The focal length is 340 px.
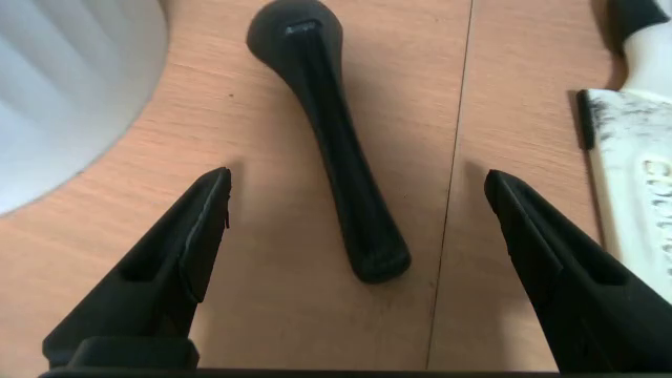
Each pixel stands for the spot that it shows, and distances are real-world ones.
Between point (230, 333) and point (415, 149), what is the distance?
111mm

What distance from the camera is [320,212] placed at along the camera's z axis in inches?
6.02

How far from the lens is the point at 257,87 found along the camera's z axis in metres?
0.173

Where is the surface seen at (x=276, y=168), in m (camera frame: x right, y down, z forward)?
(-0.027, -0.009, 0.160)

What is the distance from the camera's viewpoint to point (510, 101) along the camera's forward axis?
167 mm

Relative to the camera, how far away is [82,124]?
151mm

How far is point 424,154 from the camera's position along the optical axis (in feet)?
0.523

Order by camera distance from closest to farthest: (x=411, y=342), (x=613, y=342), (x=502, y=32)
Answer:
(x=613, y=342) → (x=411, y=342) → (x=502, y=32)

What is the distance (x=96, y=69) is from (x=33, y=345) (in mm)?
112

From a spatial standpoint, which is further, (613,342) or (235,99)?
(235,99)

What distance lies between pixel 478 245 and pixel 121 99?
6.91 inches

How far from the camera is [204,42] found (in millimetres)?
182

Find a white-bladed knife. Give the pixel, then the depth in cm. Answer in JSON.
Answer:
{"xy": [635, 179], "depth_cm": 13.6}

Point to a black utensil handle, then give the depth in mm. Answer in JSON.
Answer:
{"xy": [334, 164], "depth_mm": 139}

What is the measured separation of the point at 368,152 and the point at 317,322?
7.7cm

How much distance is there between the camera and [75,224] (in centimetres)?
14.7

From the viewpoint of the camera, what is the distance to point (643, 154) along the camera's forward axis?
0.139 m

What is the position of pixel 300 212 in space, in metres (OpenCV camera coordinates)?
(-0.015, 0.011, 0.153)

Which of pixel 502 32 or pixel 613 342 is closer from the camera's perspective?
pixel 613 342
